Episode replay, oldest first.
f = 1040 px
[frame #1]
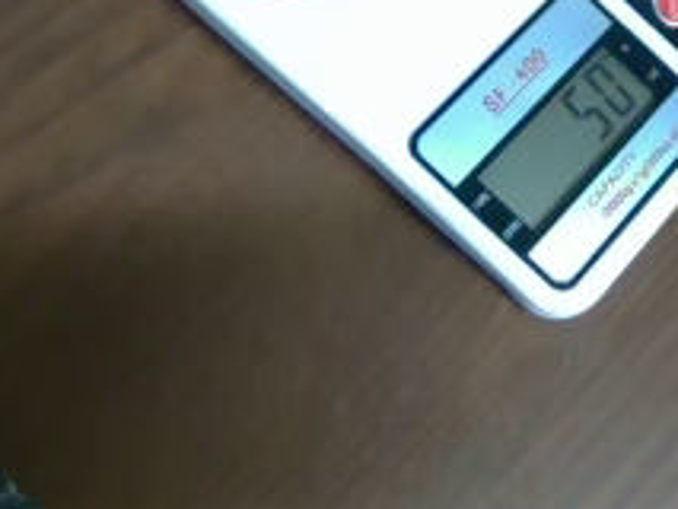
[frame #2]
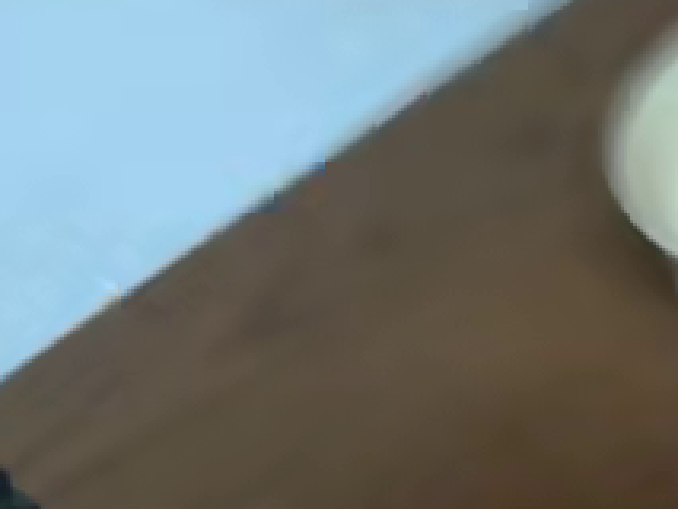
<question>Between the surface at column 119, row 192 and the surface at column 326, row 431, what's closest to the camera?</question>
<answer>surface at column 326, row 431</answer>
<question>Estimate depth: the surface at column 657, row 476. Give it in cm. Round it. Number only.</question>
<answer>45</answer>
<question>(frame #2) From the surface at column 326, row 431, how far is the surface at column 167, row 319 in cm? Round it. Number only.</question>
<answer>16</answer>
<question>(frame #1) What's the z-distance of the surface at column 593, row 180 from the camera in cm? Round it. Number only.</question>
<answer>26</answer>
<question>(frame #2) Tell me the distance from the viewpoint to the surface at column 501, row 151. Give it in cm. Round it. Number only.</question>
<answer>63</answer>
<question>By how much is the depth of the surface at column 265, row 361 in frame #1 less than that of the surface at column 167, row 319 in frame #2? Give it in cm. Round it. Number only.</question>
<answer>42</answer>
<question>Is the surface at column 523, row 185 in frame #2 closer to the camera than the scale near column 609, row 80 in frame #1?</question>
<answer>no</answer>
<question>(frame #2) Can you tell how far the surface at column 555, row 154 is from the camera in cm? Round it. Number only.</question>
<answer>61</answer>
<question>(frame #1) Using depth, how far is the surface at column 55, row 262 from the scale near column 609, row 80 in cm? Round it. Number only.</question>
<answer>15</answer>
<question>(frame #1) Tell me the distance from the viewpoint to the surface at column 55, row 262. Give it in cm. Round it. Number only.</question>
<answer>28</answer>
